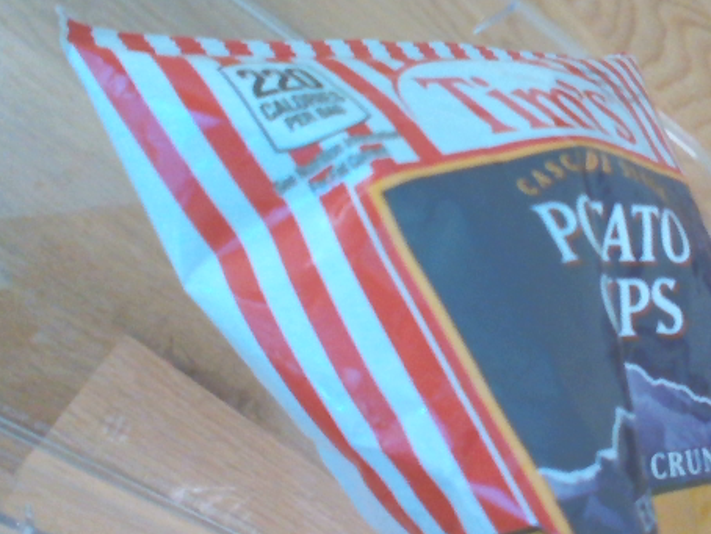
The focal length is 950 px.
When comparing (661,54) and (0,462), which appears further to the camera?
(661,54)

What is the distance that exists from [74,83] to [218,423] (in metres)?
0.109

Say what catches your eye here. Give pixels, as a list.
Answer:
- chip bag (531, 323)

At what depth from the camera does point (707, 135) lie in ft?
1.276

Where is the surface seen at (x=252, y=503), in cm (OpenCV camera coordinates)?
(-3.1, 7.2, 29.5)

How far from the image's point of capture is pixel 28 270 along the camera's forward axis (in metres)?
0.274

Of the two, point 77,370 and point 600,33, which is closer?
point 77,370

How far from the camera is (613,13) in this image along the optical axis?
371 millimetres

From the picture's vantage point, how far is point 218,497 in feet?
0.956

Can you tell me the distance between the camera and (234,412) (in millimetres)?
295

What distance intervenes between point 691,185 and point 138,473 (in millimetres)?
242

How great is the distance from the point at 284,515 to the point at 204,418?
40 millimetres

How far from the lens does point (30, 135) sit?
27.6cm

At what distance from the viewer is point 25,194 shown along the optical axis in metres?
0.275

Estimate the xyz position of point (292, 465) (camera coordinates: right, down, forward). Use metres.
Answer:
(-0.020, 0.062, 0.301)

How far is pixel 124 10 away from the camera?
28.9 cm

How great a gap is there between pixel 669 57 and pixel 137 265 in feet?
0.764
